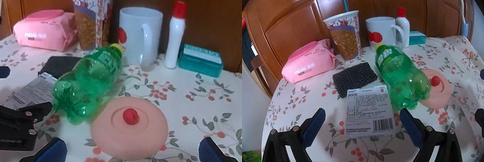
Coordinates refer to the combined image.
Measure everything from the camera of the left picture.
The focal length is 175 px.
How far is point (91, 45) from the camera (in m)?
0.34
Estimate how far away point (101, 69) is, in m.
0.22
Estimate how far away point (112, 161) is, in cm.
17.9
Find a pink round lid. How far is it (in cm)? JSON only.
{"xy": [130, 128], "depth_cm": 20.5}
